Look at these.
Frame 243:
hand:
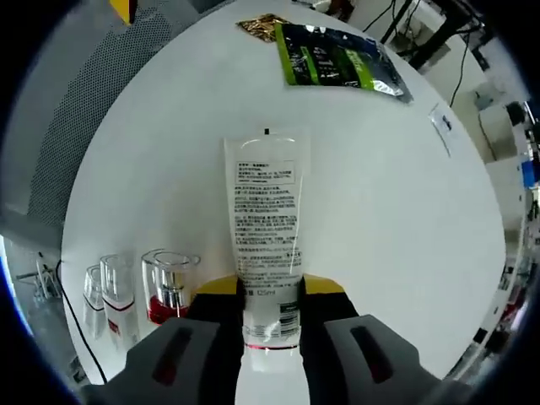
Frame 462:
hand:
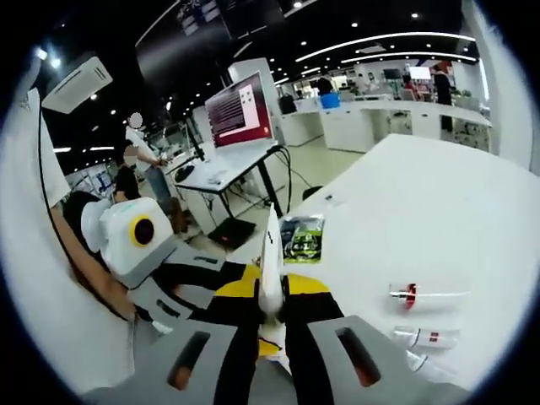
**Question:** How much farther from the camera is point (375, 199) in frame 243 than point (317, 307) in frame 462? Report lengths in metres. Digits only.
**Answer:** 0.060

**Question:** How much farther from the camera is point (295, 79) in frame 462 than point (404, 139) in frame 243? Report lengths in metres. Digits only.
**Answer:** 4.516

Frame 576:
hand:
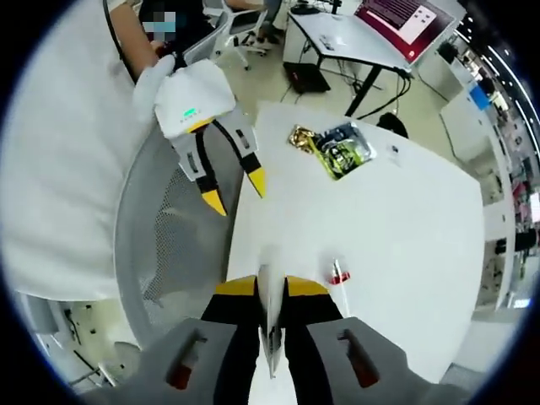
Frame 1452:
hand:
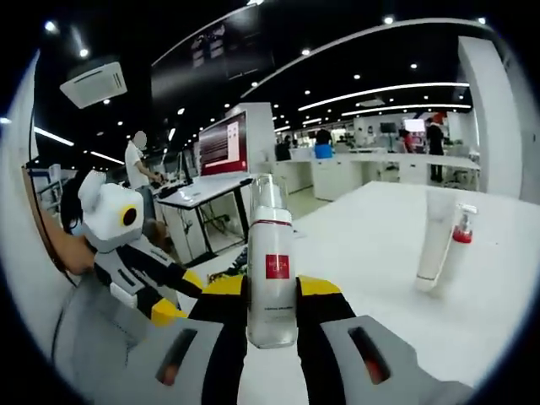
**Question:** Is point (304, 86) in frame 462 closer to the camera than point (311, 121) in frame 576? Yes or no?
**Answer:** No

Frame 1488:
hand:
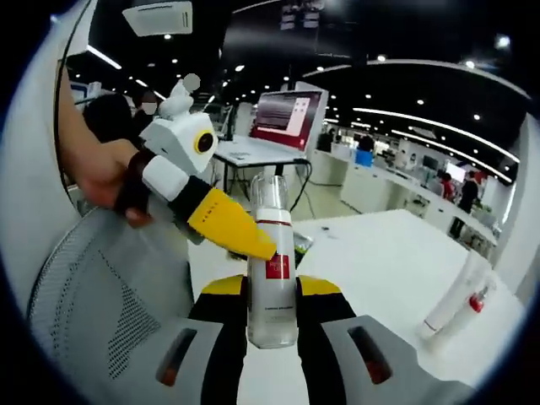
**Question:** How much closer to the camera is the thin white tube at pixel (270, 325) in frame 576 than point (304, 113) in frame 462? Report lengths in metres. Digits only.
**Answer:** 2.884

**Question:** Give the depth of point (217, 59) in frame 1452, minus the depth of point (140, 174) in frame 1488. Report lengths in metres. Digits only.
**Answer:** 0.371

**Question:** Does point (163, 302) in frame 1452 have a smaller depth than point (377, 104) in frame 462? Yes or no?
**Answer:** Yes

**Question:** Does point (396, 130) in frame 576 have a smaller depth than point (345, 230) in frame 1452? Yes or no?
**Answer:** No

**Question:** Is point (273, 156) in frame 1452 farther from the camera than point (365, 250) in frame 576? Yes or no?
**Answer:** Yes

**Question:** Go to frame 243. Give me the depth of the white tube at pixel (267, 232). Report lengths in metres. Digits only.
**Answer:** 0.099

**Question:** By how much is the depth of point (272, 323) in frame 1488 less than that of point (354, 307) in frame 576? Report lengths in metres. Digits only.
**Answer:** 0.214

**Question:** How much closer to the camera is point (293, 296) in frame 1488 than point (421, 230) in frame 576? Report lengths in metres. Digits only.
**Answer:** 0.252

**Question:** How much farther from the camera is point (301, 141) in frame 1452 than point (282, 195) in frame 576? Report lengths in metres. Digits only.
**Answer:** 4.705

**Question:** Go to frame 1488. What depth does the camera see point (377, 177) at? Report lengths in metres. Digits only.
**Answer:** 2.339

